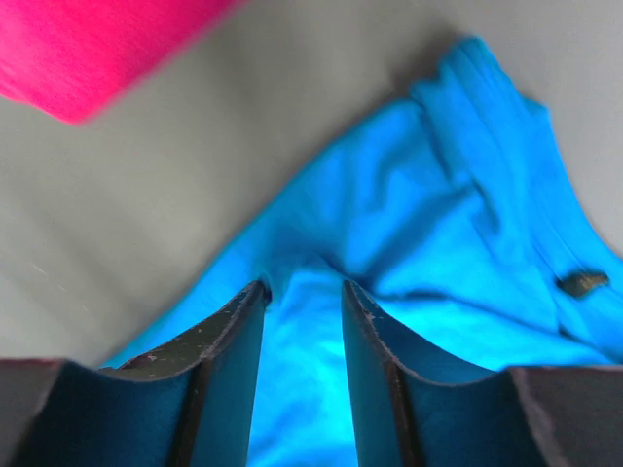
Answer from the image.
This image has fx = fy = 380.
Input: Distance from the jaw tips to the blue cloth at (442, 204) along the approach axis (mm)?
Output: 12 mm
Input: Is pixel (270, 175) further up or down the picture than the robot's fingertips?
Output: up
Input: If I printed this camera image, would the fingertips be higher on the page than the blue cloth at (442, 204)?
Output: no
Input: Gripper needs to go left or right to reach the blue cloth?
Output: right
